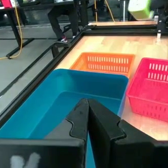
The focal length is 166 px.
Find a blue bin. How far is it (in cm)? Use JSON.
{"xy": [58, 104], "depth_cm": 41.1}
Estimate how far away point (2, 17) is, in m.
4.37
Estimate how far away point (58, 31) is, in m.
2.90
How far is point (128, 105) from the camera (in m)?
0.37
